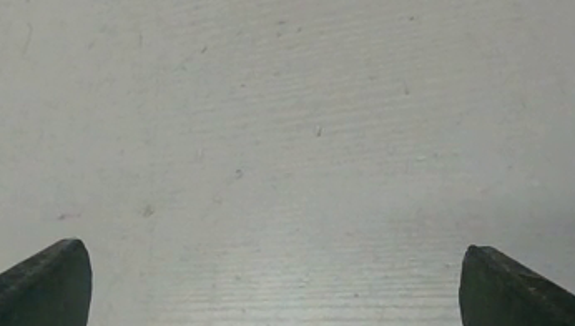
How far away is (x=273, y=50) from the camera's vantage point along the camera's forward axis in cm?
31.7

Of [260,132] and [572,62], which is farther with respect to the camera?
[260,132]

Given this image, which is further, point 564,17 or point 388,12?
point 388,12

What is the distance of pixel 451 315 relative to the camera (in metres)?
0.26

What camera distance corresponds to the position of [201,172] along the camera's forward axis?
0.31 m

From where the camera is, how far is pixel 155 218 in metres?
0.31

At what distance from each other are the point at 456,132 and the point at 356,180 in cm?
4.3

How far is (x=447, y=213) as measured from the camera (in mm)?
268

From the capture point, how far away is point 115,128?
33.1 cm

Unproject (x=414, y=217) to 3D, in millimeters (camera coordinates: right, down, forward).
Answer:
(48, 20, 272)

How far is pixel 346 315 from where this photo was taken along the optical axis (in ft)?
0.88

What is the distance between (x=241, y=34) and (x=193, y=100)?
1.46 inches

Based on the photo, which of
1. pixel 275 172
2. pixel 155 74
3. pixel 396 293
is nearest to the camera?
pixel 396 293

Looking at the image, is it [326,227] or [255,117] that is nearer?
[326,227]

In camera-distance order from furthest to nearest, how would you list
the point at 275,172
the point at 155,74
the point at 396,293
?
the point at 155,74
the point at 275,172
the point at 396,293

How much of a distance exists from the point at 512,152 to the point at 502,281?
0.16 meters

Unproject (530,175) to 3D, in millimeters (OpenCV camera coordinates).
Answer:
(89, 5, 262)

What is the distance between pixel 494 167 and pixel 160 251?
14.0cm

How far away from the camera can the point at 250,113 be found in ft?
1.02

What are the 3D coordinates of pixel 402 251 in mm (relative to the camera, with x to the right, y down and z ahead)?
(43, 33, 269)

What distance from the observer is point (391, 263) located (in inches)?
10.60

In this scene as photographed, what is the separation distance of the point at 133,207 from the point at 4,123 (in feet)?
0.30

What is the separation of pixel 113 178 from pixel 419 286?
14.5 centimetres
